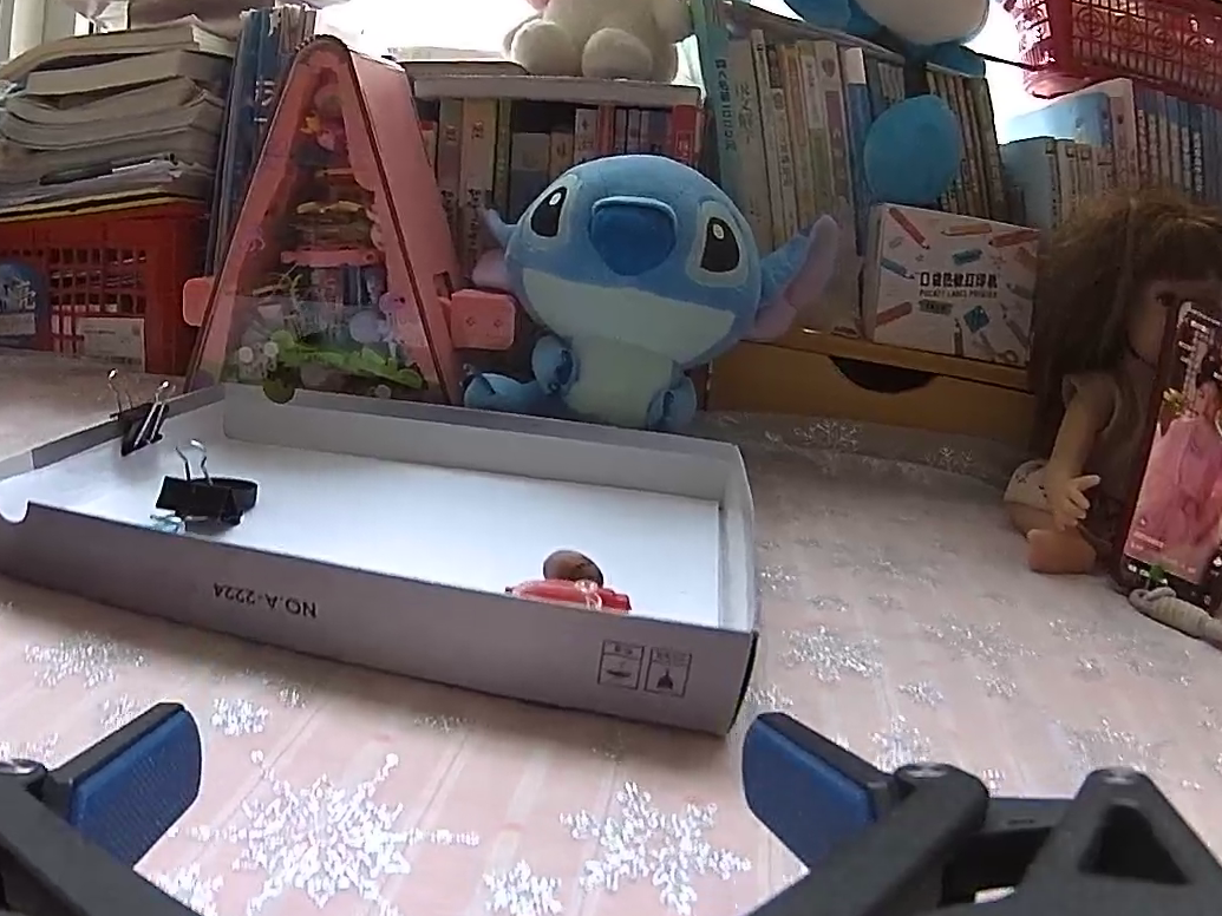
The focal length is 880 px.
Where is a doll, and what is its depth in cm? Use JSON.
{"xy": [1129, 260], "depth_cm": 39.1}
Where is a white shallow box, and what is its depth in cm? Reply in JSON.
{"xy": [394, 521], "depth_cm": 40.5}
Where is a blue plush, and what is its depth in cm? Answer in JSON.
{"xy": [638, 265], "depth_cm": 45.9}
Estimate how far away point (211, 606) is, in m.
0.285
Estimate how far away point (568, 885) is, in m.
0.194
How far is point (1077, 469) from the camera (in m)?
0.423
